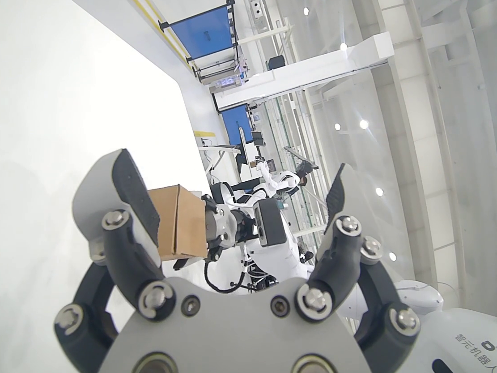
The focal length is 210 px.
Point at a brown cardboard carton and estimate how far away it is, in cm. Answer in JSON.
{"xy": [181, 238], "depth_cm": 23.2}
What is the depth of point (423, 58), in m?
3.709
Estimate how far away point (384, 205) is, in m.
5.048
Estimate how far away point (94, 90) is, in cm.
29.2
